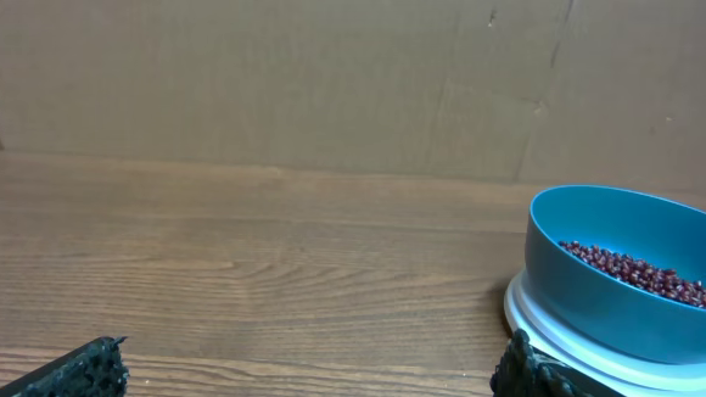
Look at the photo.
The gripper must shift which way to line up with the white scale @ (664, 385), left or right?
right
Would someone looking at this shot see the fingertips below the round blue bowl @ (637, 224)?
yes
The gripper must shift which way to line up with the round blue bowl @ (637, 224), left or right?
right
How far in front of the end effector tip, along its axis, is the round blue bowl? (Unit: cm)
24.3
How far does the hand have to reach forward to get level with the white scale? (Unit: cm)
11.7
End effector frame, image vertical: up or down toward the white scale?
down
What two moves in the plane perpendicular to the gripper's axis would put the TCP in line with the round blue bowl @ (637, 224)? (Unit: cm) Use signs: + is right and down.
28.6, 8.5
